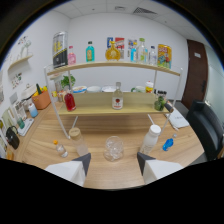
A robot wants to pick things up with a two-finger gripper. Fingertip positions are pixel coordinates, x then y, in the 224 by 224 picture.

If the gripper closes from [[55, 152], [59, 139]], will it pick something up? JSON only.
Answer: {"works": true}

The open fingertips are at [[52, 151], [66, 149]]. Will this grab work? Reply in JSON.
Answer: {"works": false, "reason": "slips"}

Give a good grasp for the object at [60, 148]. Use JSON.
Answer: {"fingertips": [[51, 146], [65, 146]]}

